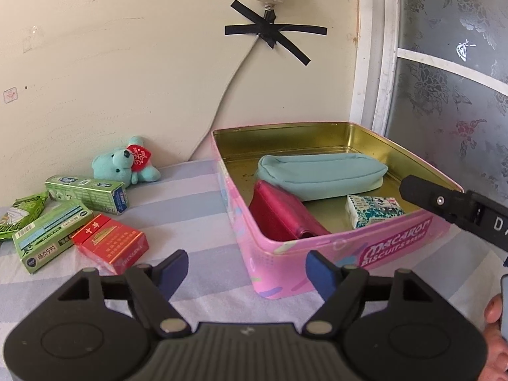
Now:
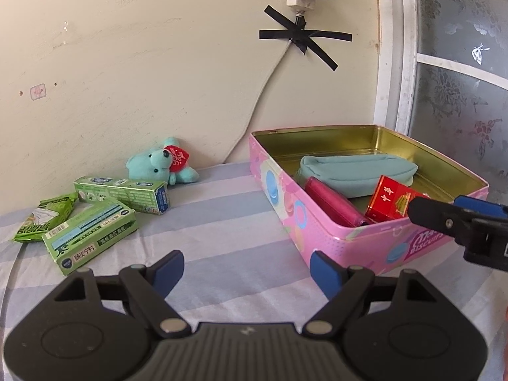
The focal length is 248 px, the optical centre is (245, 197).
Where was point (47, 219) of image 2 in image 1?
[19, 219]
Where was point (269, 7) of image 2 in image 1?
[236, 1]
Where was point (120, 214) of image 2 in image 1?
[79, 215]
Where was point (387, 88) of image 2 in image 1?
[364, 84]
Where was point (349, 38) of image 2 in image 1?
[323, 32]
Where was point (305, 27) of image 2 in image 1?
[275, 21]
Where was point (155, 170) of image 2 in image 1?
[117, 170]
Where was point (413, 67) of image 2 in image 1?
[393, 61]
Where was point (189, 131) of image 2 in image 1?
[152, 130]
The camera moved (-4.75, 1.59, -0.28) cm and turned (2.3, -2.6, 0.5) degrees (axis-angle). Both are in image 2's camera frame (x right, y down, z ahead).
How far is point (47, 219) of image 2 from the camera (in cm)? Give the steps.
Match in image 1: (19, 219)
Lens distortion: too large to triangulate
Depth ≈ 28.4 cm
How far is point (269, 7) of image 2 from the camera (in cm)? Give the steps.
Match in image 1: (236, 1)
Lens distortion: too large to triangulate
Depth ≈ 36.0 cm
